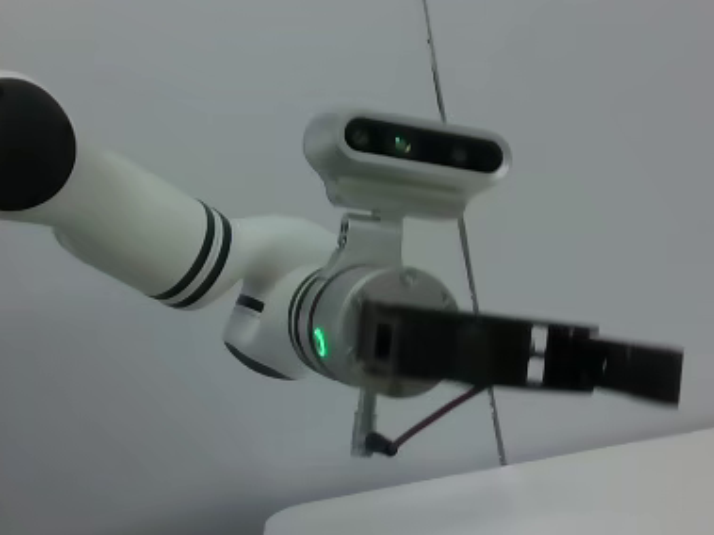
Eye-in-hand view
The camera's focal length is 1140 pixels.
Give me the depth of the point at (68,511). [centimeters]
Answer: ~88.9 centimeters
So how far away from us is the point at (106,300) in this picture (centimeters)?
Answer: ~86.6 centimeters
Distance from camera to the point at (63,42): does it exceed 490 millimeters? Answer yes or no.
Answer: yes
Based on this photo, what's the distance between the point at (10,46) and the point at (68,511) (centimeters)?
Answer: ~35.5 centimeters
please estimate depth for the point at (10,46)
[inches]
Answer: ~32.7 inches
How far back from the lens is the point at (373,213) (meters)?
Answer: ~0.525 meters
